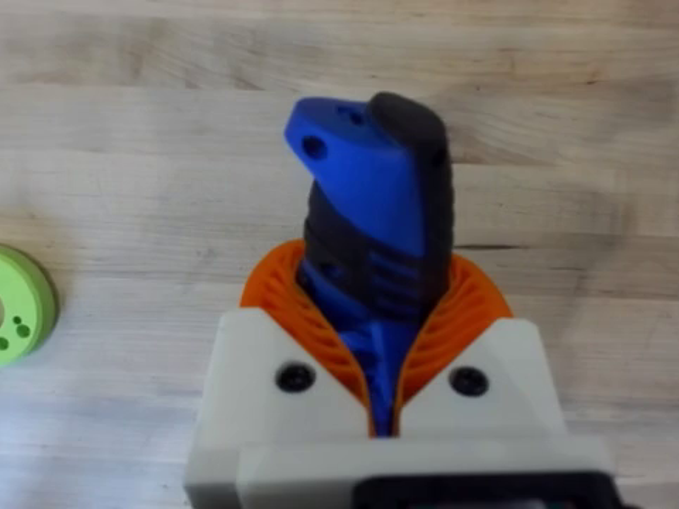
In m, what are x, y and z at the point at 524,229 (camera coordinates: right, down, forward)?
(0.142, -0.019, 0.390)

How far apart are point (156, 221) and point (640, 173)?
371 mm

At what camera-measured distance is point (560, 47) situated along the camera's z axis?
1.225 feet

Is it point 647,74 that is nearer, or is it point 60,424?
point 647,74

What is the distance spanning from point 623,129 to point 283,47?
262 millimetres

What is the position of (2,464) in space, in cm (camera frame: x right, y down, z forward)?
(-27.1, 16.9, 43.3)

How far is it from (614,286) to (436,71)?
21.5cm

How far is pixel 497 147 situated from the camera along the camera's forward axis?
0.384 m

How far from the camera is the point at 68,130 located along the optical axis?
15.71 inches

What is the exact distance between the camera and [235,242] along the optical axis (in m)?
0.403

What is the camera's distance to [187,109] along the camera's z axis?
39.3 centimetres

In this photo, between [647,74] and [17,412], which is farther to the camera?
[17,412]

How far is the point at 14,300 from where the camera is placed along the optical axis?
0.391 m

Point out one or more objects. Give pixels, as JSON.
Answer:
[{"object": "blue-and-black handle", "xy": [374, 170]}]

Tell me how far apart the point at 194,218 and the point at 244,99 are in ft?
0.320

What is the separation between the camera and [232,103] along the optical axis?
1.282 feet

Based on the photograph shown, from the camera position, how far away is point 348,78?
1.261ft
